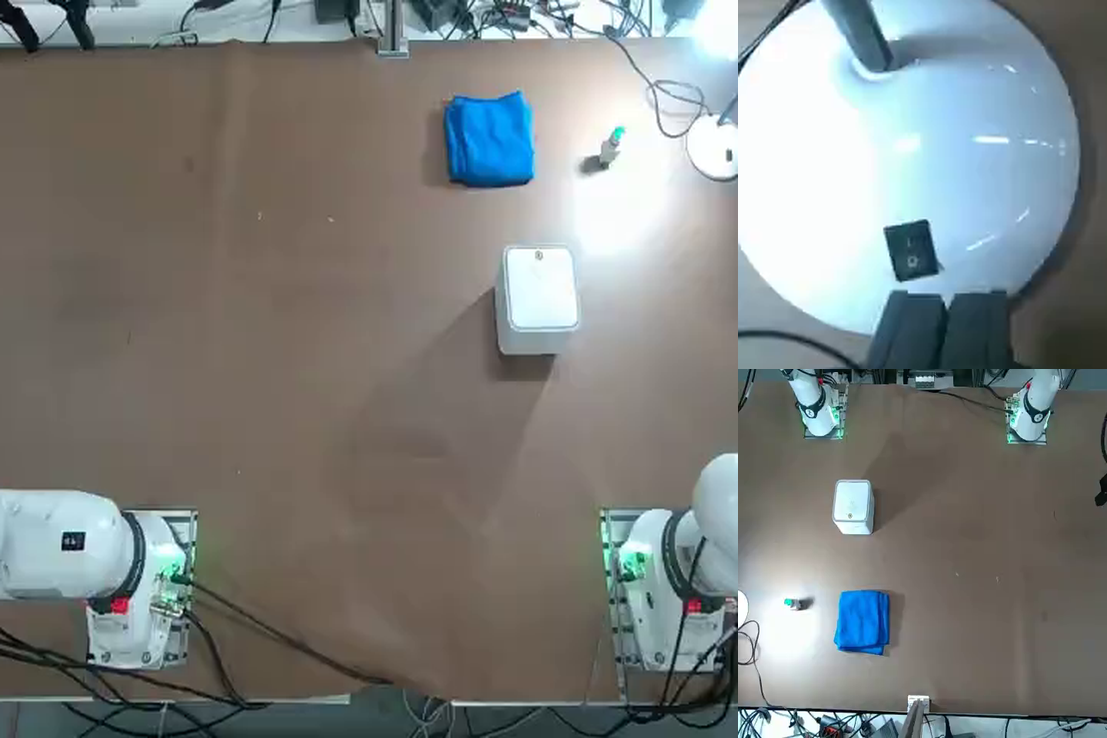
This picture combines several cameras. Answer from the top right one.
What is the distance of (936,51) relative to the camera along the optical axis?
0.232 m

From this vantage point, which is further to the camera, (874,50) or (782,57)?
(782,57)

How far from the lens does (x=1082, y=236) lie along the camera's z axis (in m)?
0.234

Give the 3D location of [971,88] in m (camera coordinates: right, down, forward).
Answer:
(0.020, -0.038, 0.231)

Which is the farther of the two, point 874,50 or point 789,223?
point 789,223

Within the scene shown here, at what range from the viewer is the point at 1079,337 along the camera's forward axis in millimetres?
233

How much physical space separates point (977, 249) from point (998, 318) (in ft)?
0.328

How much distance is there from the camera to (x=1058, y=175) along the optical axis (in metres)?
0.229

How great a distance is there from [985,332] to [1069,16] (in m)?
0.157

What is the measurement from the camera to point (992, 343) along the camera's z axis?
120mm

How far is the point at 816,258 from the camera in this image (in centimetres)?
23.6

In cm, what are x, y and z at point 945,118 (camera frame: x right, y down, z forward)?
(0.9, -2.6, 23.1)

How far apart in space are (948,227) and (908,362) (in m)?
0.117

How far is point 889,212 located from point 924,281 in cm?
2.9

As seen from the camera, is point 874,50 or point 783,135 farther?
point 783,135

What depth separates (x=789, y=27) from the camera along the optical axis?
237 millimetres

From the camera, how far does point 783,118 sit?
238mm

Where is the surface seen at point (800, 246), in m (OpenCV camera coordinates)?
(-0.046, 0.023, 0.237)

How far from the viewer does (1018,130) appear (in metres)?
0.230

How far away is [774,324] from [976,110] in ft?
0.376

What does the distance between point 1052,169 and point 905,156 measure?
0.187 feet
